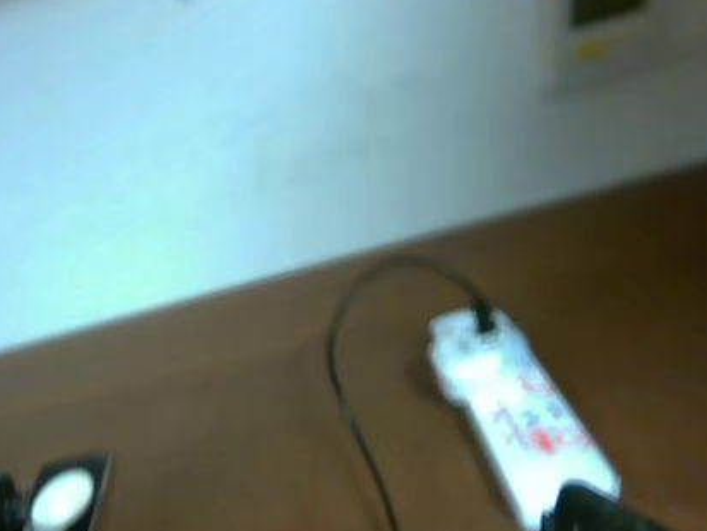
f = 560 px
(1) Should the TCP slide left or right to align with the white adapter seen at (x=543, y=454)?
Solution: Right.
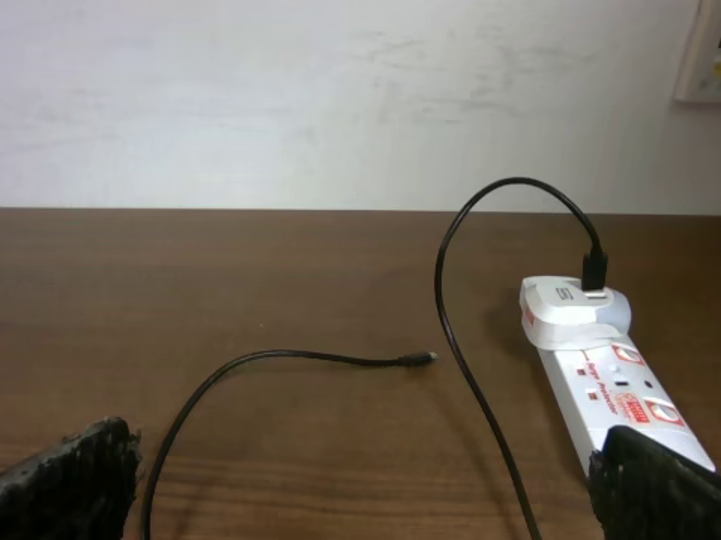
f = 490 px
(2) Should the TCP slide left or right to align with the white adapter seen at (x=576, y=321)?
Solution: Right.
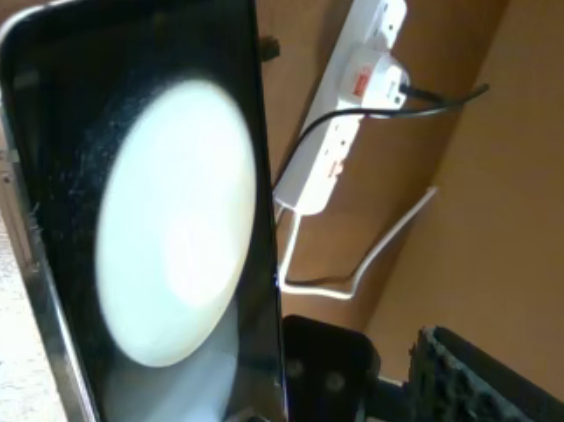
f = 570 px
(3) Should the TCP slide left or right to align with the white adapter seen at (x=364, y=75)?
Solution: Right.
